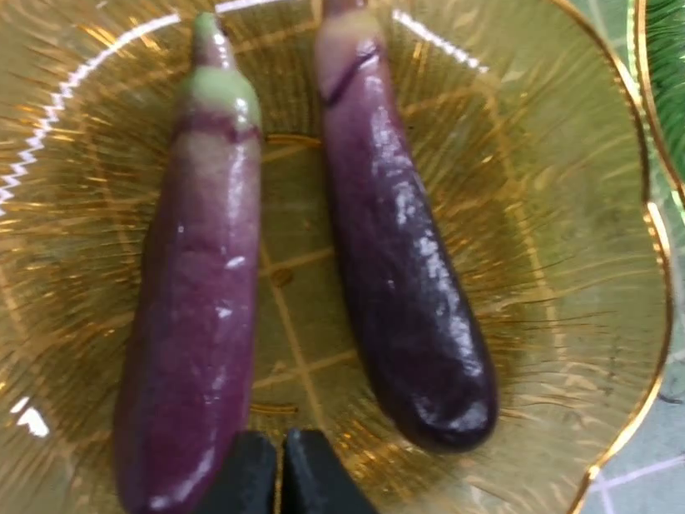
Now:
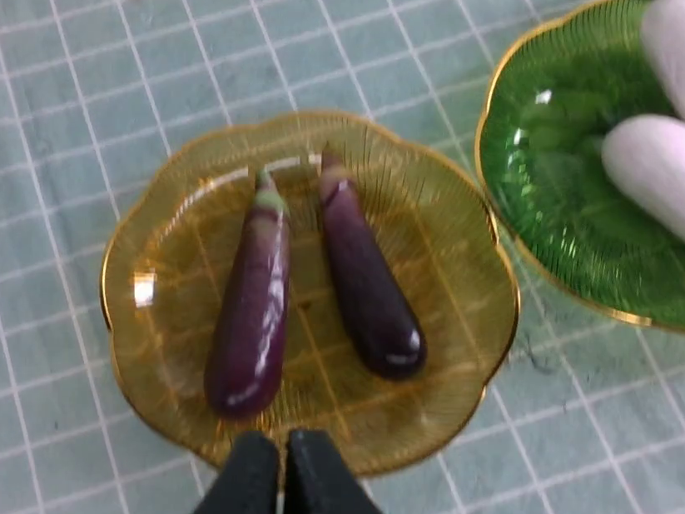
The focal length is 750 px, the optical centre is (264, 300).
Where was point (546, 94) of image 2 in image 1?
out of view
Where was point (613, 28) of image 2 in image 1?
out of view
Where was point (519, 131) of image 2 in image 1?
out of view
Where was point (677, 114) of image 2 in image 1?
out of view
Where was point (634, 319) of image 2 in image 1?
out of view
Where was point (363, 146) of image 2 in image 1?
out of view
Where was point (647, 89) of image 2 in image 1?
out of view
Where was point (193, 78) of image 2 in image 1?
out of view
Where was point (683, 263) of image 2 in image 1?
out of view
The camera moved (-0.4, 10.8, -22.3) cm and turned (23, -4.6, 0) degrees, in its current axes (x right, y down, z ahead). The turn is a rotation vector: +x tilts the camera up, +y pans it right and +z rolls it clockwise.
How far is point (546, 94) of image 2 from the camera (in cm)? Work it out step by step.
In image 1: out of view, so can't triangulate
Depth by eye ≈ 48.3 cm
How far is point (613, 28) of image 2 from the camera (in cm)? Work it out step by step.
In image 1: out of view, so can't triangulate
Depth by eye ≈ 48.6 cm
